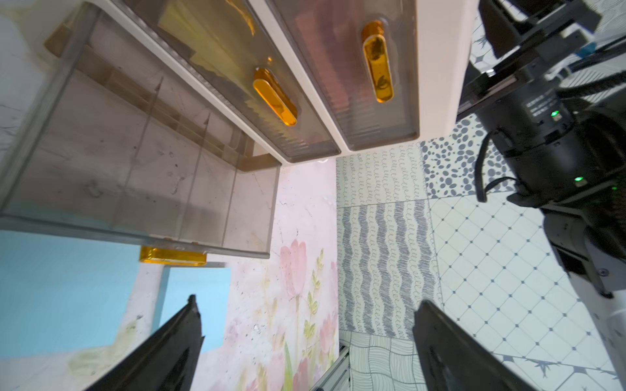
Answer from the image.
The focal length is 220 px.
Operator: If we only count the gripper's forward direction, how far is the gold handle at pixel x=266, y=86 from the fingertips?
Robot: 0.109 metres
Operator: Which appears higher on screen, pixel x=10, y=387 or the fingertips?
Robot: the fingertips
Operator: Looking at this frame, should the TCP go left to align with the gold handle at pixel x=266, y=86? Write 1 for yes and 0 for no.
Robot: 1
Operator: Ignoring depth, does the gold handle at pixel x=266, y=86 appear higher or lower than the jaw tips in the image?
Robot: higher
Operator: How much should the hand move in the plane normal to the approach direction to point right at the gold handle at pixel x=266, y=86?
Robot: left by 0.030 metres, up by 0.079 metres
